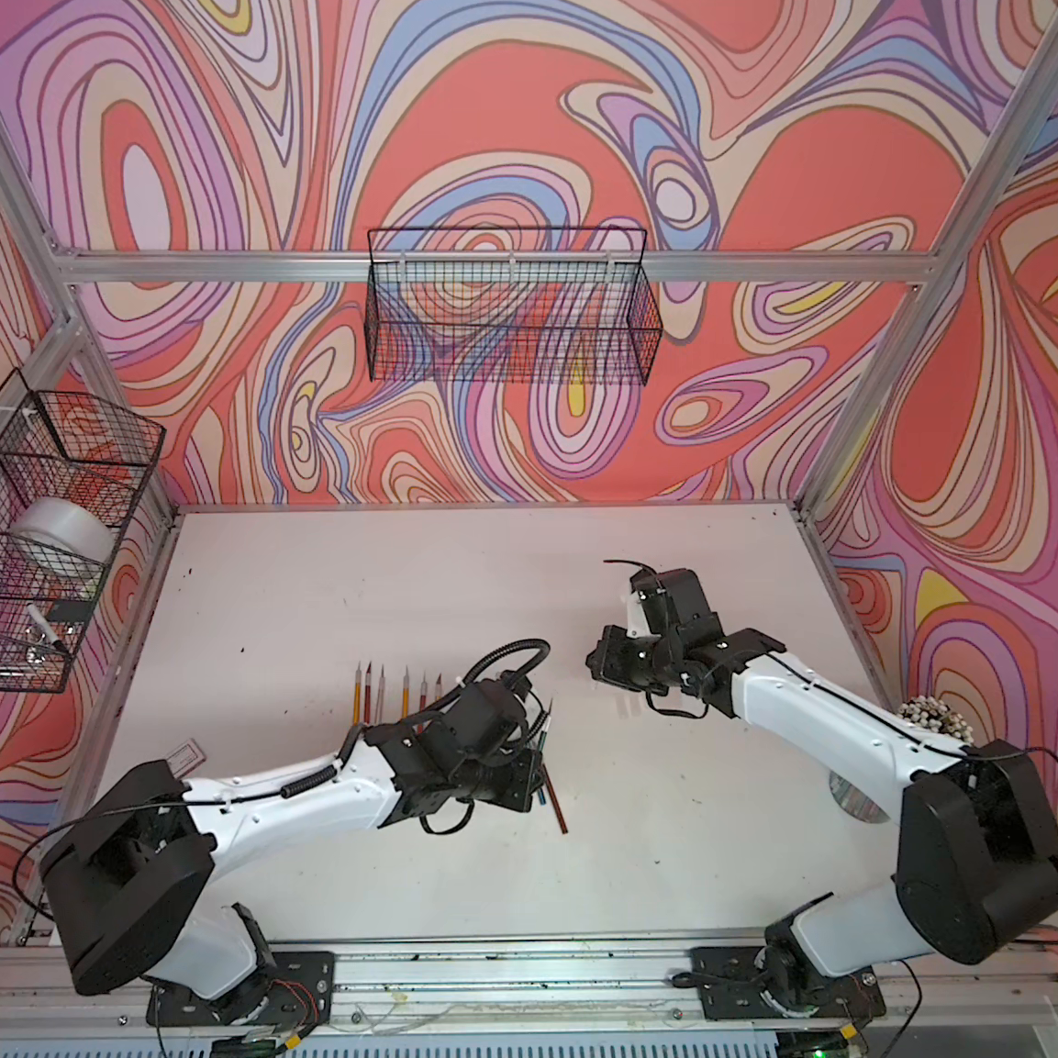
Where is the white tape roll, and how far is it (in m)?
(54, 531), 0.754 m
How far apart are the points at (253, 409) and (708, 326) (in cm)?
72.9
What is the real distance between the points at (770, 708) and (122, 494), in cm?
74.1
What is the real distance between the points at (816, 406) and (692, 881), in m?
0.782
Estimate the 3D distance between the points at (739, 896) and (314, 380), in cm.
94.1
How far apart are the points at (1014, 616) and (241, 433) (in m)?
1.123
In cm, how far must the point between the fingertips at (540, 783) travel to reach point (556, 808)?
9.0
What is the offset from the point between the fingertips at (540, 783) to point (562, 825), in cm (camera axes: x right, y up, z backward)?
3.6, -7.1, -5.3
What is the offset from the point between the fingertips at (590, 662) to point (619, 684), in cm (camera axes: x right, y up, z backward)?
1.6, -1.4, 9.8
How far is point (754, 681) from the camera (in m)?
0.596
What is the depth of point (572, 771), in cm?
91.2
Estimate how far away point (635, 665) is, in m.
0.768
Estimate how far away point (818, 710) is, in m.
0.543
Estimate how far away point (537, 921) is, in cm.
80.0
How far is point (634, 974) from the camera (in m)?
0.762
